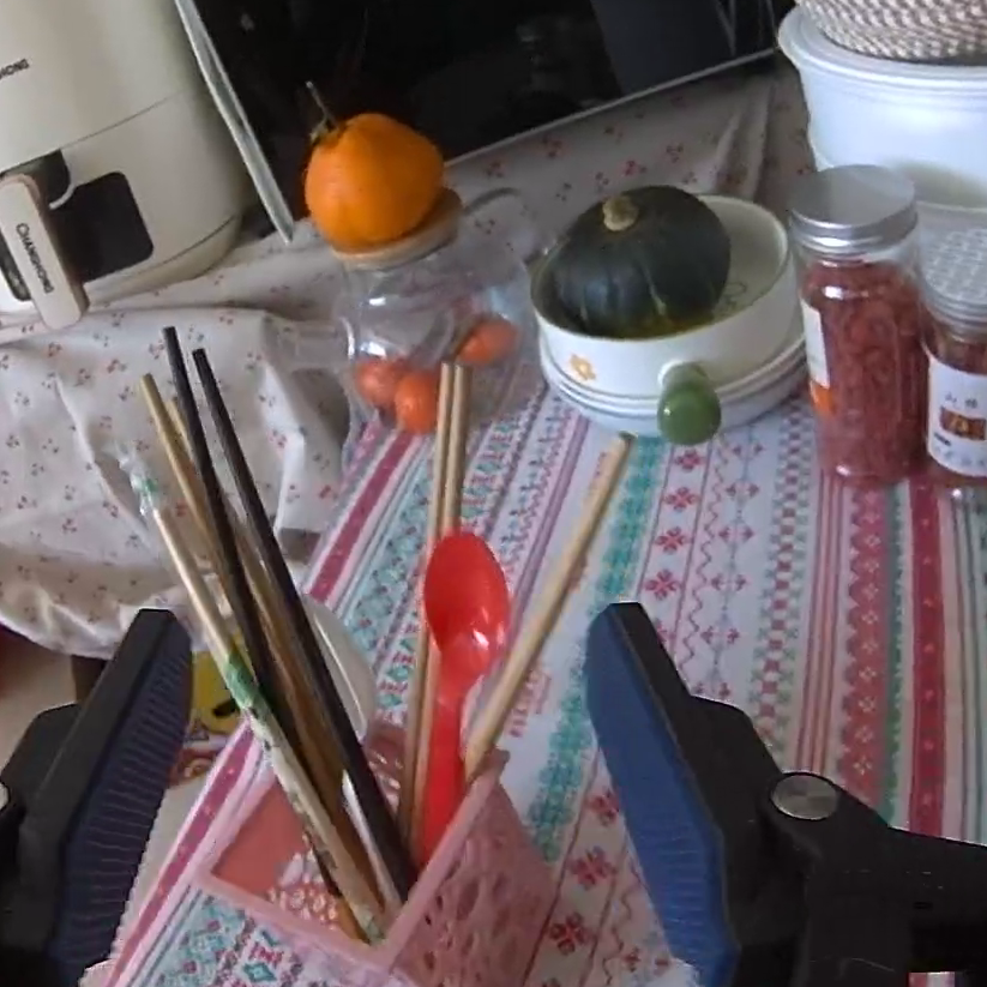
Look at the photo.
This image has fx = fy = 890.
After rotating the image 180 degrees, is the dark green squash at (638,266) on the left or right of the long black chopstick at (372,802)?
left

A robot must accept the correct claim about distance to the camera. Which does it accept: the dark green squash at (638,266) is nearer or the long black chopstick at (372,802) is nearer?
the long black chopstick is nearer

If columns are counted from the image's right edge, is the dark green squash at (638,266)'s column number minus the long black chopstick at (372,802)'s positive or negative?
negative

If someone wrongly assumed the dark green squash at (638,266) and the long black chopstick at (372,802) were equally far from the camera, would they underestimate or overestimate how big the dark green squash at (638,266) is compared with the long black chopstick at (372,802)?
underestimate

